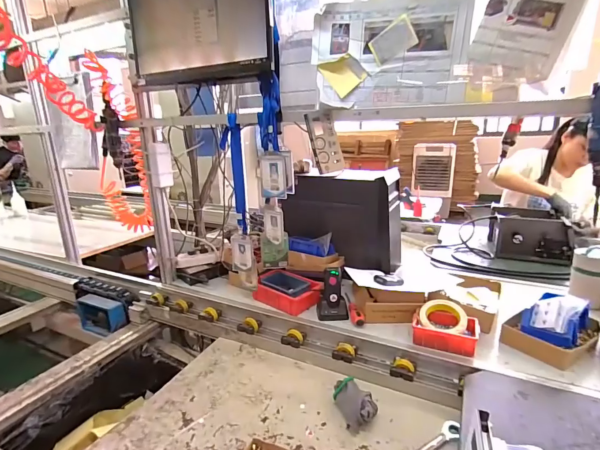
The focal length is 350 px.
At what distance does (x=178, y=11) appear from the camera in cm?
84.5

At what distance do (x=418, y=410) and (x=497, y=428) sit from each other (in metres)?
0.183

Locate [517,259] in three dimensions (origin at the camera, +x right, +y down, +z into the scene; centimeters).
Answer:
(86.5, 13.6, 137.6)

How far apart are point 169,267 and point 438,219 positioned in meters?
1.610

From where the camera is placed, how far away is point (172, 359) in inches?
41.96

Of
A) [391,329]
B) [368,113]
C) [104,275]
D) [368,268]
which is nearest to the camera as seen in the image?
[368,113]

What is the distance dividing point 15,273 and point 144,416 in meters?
1.245

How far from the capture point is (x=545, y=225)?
1350 mm

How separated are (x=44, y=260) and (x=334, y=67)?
1.544 meters

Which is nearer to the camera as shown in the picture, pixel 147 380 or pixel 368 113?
pixel 368 113

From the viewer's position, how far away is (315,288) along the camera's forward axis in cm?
104.3

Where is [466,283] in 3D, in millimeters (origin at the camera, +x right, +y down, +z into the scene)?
(521, 181, 1078)

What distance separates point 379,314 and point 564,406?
1.392 feet

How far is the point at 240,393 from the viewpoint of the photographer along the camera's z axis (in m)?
0.832

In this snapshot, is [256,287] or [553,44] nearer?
[553,44]

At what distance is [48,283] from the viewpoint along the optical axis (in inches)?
58.78

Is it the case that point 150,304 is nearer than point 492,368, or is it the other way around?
point 492,368

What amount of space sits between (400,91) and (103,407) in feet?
3.758

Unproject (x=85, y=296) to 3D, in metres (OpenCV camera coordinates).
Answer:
(-0.798, 0.266, 1.285)

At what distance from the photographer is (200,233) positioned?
1.440 m

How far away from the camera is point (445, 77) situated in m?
0.669

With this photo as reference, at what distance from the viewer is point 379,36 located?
70.4cm

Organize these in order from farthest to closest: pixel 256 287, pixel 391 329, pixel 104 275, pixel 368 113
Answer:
pixel 104 275
pixel 256 287
pixel 391 329
pixel 368 113
